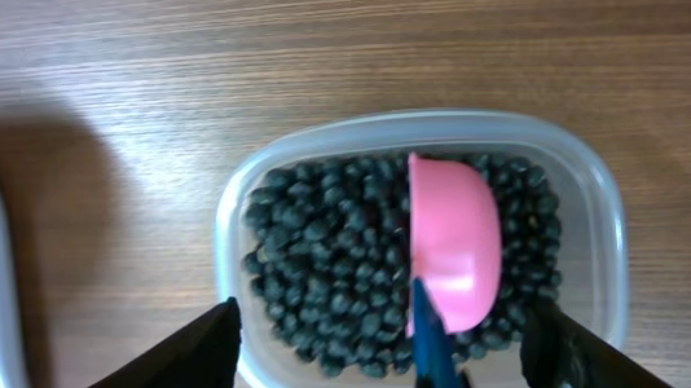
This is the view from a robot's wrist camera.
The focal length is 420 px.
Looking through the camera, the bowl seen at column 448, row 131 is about 6.4 inches away.
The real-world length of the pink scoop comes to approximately 2.7 inches.
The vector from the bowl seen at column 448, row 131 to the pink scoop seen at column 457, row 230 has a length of 1.5 inches.
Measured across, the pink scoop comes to 1.4 inches.
